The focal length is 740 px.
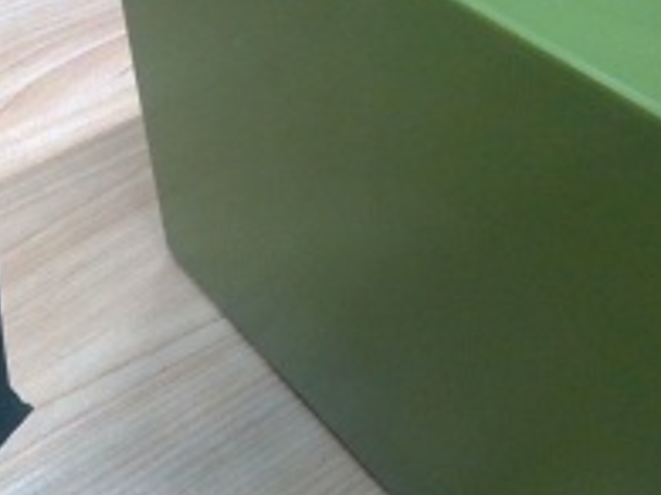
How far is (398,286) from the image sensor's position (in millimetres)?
128

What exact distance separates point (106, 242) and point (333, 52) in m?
0.139

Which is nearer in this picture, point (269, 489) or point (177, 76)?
point (177, 76)

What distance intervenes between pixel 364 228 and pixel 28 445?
11.3cm

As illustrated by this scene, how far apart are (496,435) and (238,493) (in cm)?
7.8

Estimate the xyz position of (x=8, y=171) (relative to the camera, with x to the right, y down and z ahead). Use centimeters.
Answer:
(-11.0, -2.6, 24.5)

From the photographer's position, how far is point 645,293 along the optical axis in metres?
0.086

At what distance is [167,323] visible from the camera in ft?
0.685

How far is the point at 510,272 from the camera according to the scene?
0.103 meters

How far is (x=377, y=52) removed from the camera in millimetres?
102

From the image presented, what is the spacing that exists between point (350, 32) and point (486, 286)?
41 mm

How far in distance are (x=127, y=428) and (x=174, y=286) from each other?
4.7cm

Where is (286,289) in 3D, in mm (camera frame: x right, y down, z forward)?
(-10, 10, 166)

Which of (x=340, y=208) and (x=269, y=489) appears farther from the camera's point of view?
(x=269, y=489)

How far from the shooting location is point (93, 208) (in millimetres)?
235

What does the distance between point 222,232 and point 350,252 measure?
54 mm

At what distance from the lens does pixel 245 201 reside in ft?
0.524

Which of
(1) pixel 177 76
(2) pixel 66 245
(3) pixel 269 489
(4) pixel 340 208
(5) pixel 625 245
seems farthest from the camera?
(2) pixel 66 245

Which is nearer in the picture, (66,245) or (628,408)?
(628,408)

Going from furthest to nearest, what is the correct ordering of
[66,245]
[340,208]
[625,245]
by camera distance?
[66,245]
[340,208]
[625,245]

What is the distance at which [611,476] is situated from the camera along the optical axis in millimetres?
107

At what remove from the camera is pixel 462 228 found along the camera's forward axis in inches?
4.19

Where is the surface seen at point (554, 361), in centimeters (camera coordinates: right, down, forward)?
(3.1, 1.6, 10.4)
